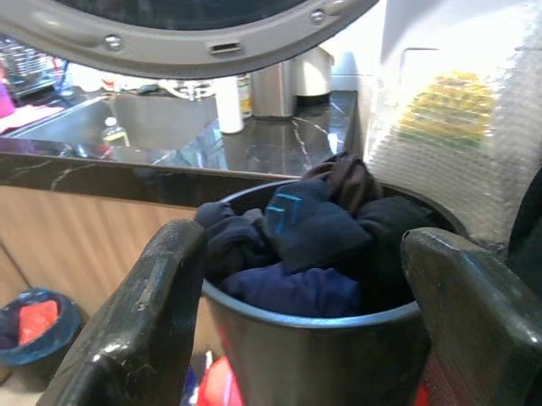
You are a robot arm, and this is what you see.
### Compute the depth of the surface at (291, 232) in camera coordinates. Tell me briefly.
Depth: 282 mm.

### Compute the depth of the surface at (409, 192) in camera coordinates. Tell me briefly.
Roughly 376 mm from the viewpoint.

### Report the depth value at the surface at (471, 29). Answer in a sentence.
The depth is 285 mm.

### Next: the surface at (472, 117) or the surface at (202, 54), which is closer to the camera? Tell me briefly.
Going with the surface at (202, 54).

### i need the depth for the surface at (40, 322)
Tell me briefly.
919 mm, roughly.

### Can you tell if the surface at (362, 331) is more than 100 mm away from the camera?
Yes

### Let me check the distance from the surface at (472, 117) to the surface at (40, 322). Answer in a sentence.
They're about 1096 mm apart.

